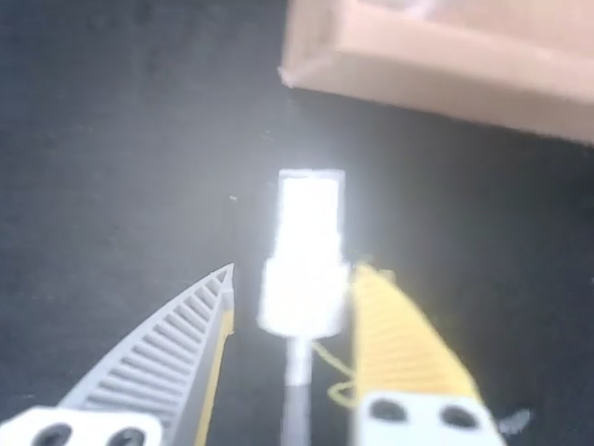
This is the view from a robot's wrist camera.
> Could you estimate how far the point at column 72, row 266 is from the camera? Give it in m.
About 0.119 m
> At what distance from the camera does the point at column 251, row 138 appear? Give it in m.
About 0.123 m
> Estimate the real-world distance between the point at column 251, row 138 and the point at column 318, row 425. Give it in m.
About 0.092 m
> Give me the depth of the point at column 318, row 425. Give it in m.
About 0.136 m
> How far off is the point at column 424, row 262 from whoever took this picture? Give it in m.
About 0.136 m
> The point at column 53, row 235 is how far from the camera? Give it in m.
About 0.117 m
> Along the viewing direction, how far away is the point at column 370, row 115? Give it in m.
About 0.129 m
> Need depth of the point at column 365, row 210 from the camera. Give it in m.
About 0.131 m
